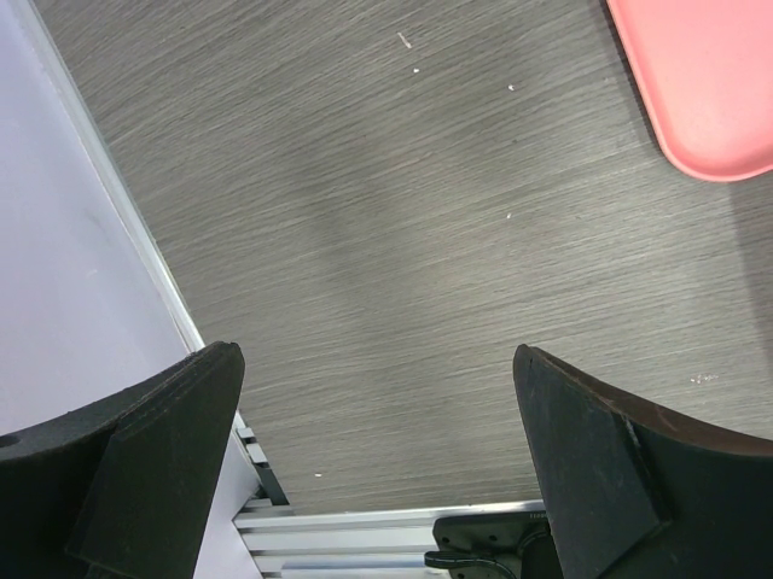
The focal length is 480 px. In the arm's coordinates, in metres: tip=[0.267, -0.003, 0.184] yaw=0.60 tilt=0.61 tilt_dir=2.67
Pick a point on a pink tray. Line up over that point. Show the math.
Pink tray: at (698, 53)
Going straight down, the gripper lands at: (462, 233)
Gap right in the picture ≈ 0.111 m
Gap up in the picture ≈ 0.101 m
Picture right, in the arm's axes = (cos(yaw), sin(yaw)) = (cos(0.60), sin(0.60)) = (0.825, 0.565)
Picture up, in the arm's axes = (-sin(yaw), cos(yaw)) = (-0.565, 0.825)
Move = gap right × picture right + gap up × picture up = 0.111 × (0.825, 0.565) + 0.101 × (-0.565, 0.825) = (0.035, 0.146) m
Goal = tip + move = (0.267, -0.003) + (0.035, 0.146) = (0.302, 0.143) m
Length of the move = √(0.035² + 0.146²) = 0.150 m
Lined up before moving (within 0.02 m)? 0.150 ≥ 0.02, so no
